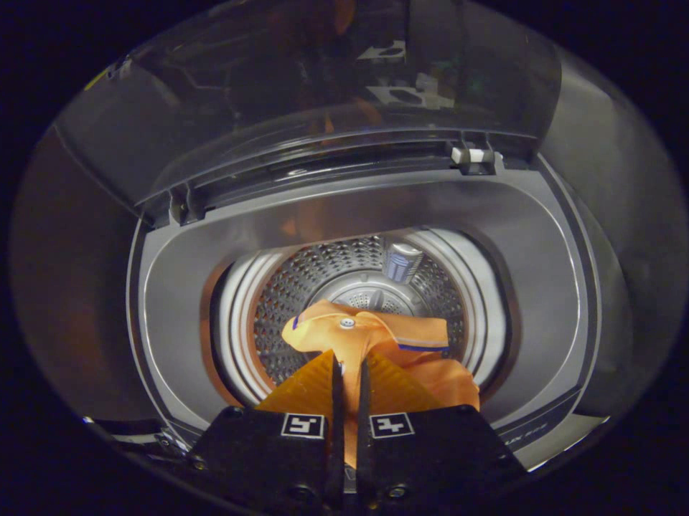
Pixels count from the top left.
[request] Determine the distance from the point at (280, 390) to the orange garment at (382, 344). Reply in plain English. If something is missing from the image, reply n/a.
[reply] Approximately 7.4 centimeters.
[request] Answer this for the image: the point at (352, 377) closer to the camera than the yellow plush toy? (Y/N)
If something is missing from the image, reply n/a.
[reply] n/a
